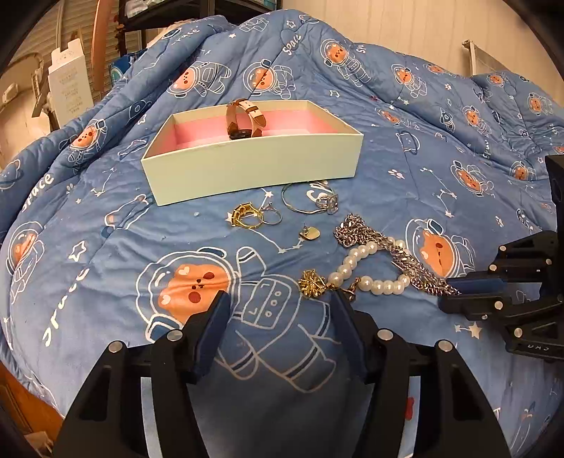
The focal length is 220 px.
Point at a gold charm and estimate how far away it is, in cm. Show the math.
Location: (311, 283)
Edges: (302, 274), (322, 294)
Size in pixels = sqrt((322 - 302)^2 + (294 - 274)^2) = 28 px
Actual size ≈ 1.7 cm
Depth = focal length * actual size / size in pixels = 220 * 1.7 / 28 = 13.4 cm
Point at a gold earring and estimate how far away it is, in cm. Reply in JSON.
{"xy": [310, 233], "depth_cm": 16.0}
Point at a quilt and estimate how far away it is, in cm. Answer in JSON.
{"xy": [423, 147], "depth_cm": 28.1}
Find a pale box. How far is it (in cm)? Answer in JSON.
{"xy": [246, 168], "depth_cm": 17.5}
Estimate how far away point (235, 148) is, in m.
0.158
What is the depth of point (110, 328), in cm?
9.2
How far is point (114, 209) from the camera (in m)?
0.166
